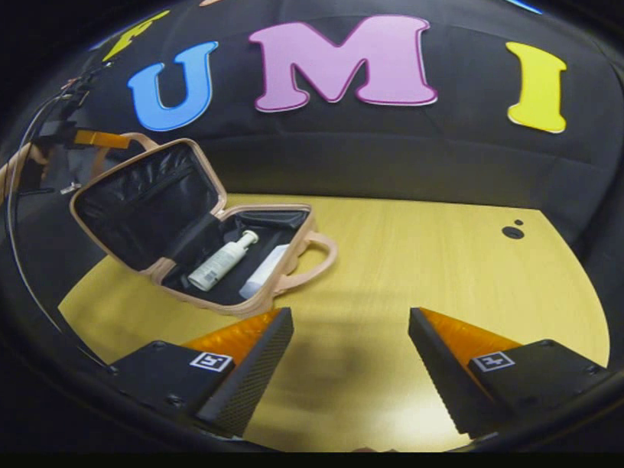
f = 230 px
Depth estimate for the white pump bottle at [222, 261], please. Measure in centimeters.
38.6 cm

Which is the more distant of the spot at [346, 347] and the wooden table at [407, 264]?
the wooden table at [407, 264]

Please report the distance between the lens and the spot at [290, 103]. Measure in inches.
16.2 in

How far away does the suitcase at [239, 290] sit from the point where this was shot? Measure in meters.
0.355 m

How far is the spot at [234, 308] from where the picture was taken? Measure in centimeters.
27.7 cm

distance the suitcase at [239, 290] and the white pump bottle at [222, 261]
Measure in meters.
0.071 m

